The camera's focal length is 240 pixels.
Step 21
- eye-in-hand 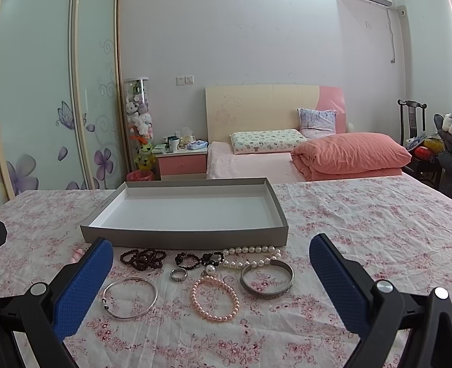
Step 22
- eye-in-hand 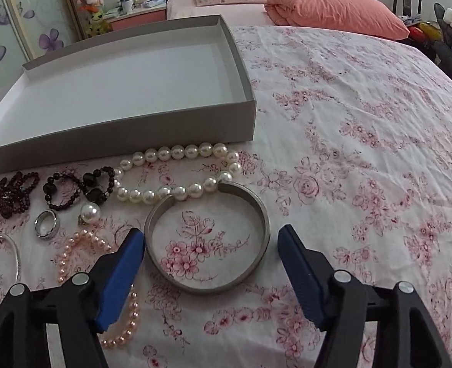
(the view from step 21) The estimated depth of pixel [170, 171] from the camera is 6.9 feet.
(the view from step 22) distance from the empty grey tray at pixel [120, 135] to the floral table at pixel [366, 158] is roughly 0.6 feet
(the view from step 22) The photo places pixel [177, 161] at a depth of 0.5 feet.
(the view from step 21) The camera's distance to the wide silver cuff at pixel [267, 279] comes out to 0.9 feet.
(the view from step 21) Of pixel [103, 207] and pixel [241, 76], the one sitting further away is pixel [241, 76].
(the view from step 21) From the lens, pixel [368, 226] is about 1.2 feet away.
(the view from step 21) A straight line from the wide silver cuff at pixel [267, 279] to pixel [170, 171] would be 6.3 feet long.
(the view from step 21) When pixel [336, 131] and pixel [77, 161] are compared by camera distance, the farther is pixel [336, 131].
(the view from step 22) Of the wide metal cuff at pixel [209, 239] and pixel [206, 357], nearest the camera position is pixel [206, 357].
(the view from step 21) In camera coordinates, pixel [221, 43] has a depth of 6.7 feet.
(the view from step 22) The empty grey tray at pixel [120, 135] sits 0.5 feet from the camera.
